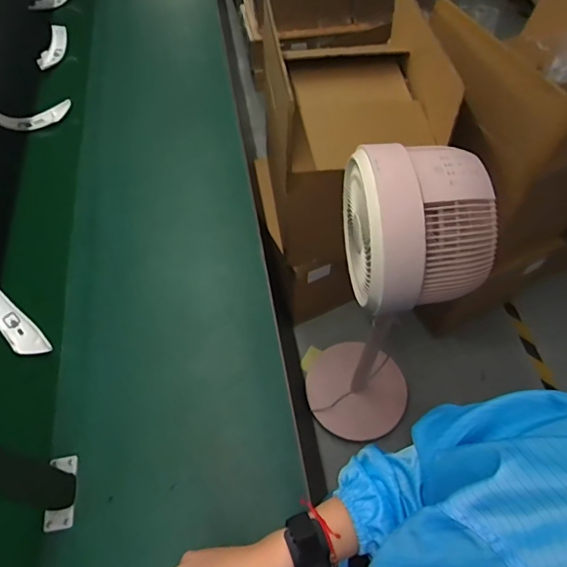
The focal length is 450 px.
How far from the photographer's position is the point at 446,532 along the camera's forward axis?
27.9 centimetres

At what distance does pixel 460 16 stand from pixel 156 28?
105.8 cm

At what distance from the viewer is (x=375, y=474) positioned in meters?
0.444

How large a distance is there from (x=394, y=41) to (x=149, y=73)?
2.397 feet

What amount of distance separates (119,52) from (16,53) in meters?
0.297

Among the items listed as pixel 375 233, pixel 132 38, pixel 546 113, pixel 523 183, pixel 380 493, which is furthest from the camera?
pixel 132 38

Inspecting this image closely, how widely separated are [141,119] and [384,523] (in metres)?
1.118

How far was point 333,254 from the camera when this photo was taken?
50.02 inches

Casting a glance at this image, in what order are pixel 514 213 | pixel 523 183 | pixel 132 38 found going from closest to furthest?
pixel 523 183 → pixel 514 213 → pixel 132 38

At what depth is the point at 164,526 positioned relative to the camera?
673 millimetres

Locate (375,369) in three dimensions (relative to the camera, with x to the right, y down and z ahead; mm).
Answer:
(321, 298, 1558)

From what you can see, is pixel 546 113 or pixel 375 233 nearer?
pixel 375 233

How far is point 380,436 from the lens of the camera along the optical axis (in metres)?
1.512

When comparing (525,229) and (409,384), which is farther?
(409,384)

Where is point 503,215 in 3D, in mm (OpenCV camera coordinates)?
(663, -206, 1350)

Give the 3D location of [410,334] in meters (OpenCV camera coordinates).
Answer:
(0.484, 0.192, 1.700)

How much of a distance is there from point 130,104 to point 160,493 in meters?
1.024

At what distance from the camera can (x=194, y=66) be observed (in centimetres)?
135.6

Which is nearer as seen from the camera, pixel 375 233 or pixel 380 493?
pixel 380 493

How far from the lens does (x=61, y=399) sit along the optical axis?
29.74 inches

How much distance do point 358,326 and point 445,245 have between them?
900 millimetres

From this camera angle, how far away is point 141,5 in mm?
1630

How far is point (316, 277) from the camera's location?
4.877 ft
